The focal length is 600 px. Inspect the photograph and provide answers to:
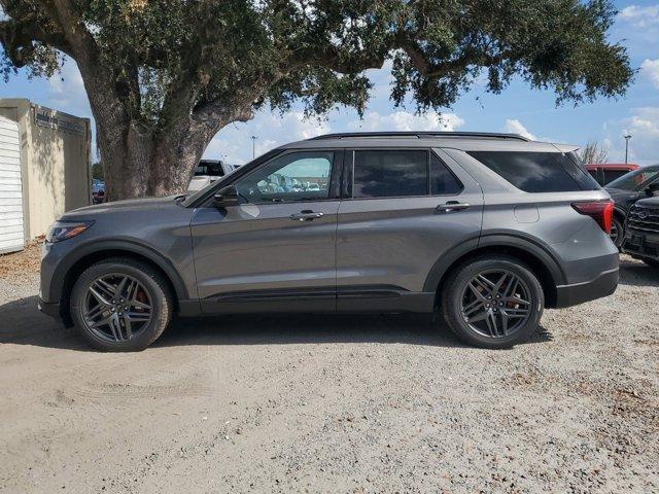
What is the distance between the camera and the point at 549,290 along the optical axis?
5340mm

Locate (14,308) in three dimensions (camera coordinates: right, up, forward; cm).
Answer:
(-369, -72, 699)

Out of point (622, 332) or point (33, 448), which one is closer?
point (33, 448)

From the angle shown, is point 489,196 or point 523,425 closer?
point 523,425

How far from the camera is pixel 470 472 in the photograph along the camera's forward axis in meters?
3.16

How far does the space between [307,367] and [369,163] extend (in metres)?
1.89

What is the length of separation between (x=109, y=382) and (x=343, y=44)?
33.7 feet

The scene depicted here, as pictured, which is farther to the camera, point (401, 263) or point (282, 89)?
point (282, 89)

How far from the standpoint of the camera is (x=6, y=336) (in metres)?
5.84

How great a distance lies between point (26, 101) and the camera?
12.6 meters

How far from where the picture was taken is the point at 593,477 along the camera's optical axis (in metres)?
3.12

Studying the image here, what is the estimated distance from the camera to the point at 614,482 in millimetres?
3076

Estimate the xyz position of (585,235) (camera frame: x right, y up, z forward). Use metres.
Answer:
(2.25, 0.10, 5.25)

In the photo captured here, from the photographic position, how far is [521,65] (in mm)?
14156

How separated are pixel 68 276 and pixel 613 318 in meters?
5.49

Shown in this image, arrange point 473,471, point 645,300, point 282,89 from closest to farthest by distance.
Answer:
1. point 473,471
2. point 645,300
3. point 282,89

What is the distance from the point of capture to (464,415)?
3.87 metres

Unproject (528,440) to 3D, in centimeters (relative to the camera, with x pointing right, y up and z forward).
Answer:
(118, -115, 352)

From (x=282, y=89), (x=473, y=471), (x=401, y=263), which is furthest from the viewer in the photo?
(x=282, y=89)

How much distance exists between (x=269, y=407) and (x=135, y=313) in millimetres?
1839

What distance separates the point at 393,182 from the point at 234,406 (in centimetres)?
243

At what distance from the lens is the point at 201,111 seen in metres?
12.4

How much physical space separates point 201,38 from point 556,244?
296 inches
